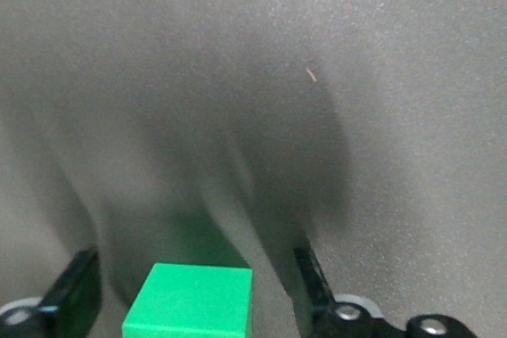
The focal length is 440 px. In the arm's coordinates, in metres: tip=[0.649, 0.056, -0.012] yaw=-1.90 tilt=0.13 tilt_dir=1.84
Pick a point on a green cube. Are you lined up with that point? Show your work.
Green cube: pixel (188, 327)
Going straight down, the gripper lands at: (195, 287)
Gap right in the image ≈ 0.006 m
Gap up in the image ≈ 0.013 m (as if seen from straight overhead; perspective puts the point's pixel below the landing spot)
Image right, in the arm's axes = (cos(yaw), sin(yaw)) = (cos(-1.90), sin(-1.90)) = (-0.323, -0.946)
Image up, in the arm's axes = (-sin(yaw), cos(yaw)) = (0.946, -0.323)
Move = gap right × image right + gap up × image up = 0.006 × (-0.323, -0.946) + 0.013 × (0.946, -0.323) = (0.010, -0.010) m
New position = tip + move = (0.649, 0.056) + (0.010, -0.010) = (0.659, 0.046) m
Distance to move = √(0.010² + (-0.010)²) = 0.014 m
Lined up (within 0.02 m)? 0.014 < 0.02, so yes
